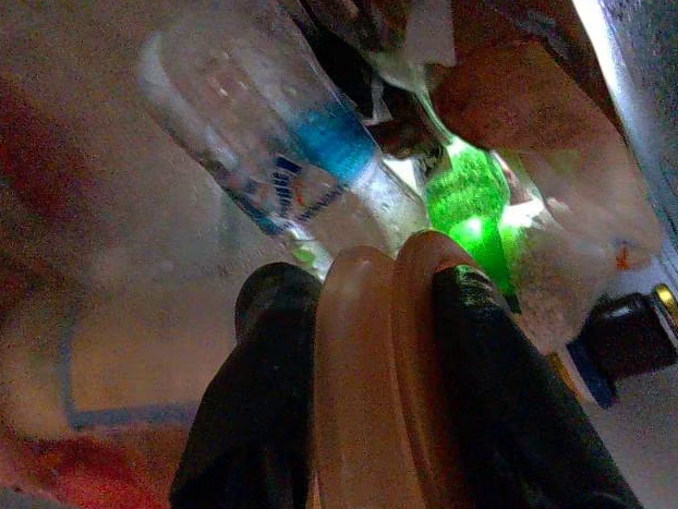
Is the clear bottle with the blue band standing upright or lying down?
Lying down

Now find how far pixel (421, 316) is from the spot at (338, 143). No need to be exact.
About 0.09 metres

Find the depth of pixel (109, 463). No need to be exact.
About 0.23 metres

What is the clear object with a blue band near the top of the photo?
A plastic bottle

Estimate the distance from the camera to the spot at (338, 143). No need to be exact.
About 0.15 metres

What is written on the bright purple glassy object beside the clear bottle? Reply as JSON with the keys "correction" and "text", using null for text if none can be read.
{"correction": "The bright glassy object is green, not purple", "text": null}

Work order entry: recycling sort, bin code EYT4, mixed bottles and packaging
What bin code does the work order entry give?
EYT4

